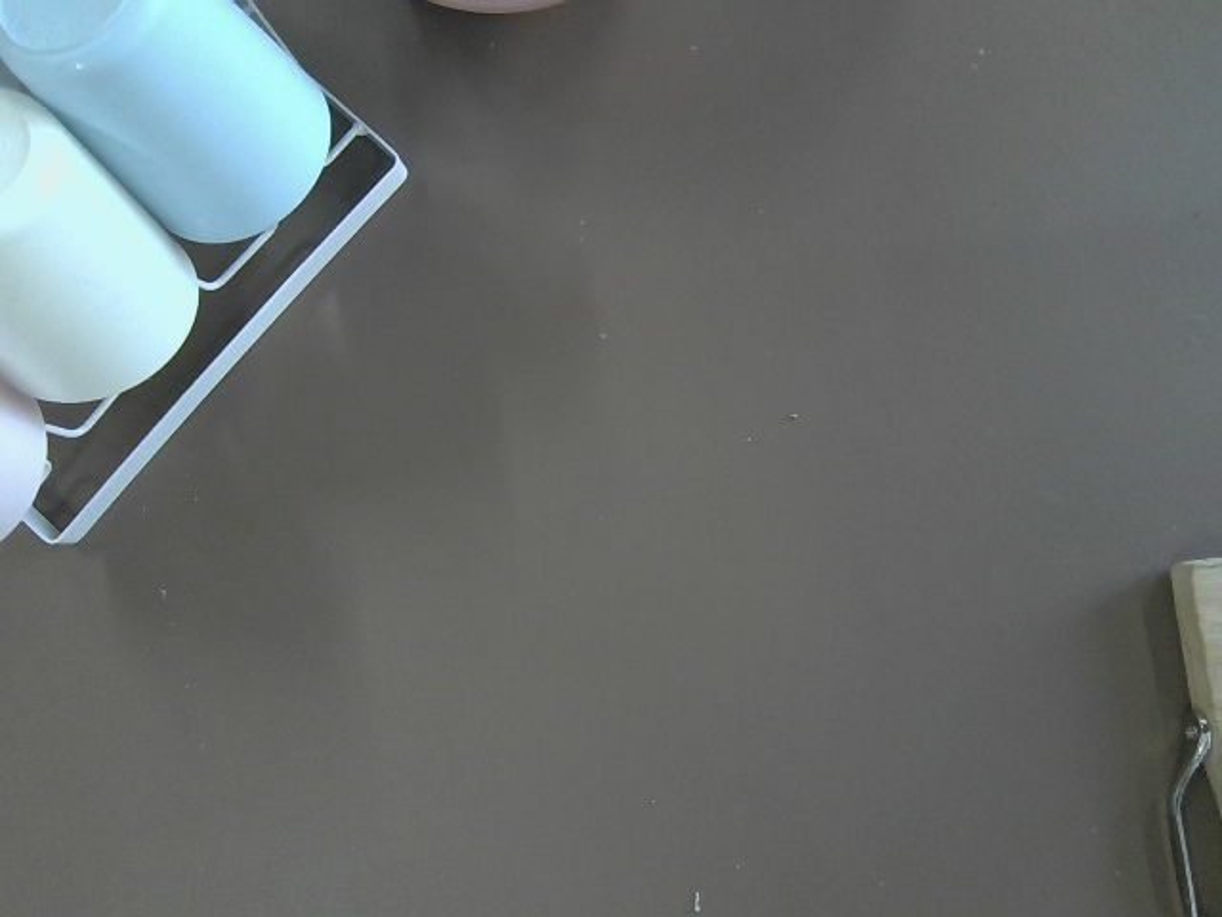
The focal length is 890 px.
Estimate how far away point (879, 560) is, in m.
0.378
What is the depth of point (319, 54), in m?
0.409
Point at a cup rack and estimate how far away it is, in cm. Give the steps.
Position in the image: (104, 440)
Edges: (27, 514), (369, 131)
Size in pixels = √((369 − 27)² + (514 − 131)²) = 513 px
True size ≈ 22.9 cm
Distance from the camera = focal length × true size / size in pixels = 890 × 22.9 / 513 = 39.7 cm
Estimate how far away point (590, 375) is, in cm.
39.0
